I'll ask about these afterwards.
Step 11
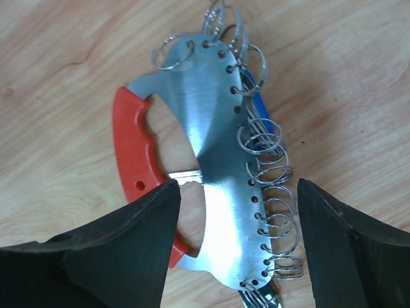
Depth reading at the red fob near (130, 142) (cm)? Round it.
About 17 cm from the camera.
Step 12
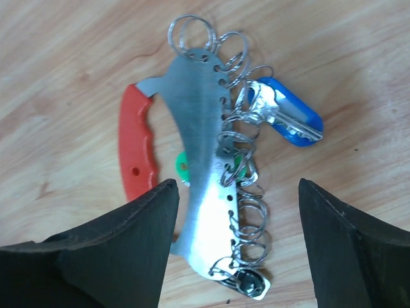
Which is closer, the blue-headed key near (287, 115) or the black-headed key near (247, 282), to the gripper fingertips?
Pretty sure it's the blue-headed key.
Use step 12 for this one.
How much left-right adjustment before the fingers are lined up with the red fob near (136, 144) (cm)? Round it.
My estimate is 7 cm to the left.
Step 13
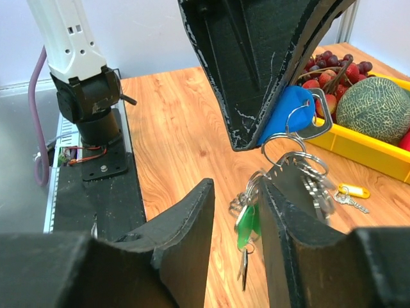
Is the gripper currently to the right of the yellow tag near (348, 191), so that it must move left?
No.
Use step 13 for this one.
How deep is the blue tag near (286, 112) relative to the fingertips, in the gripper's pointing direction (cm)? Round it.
I'd say 2 cm.
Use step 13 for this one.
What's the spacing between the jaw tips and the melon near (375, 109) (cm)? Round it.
Approximately 36 cm.
